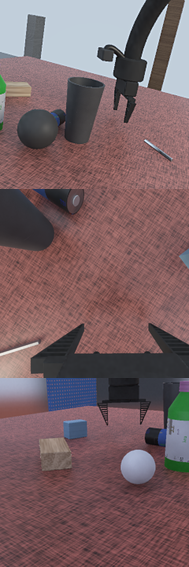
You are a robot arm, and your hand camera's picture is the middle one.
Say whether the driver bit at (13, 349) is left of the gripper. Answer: Yes.
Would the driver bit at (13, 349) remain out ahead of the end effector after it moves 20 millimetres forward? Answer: No.
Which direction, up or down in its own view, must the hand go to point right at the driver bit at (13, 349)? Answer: Down.
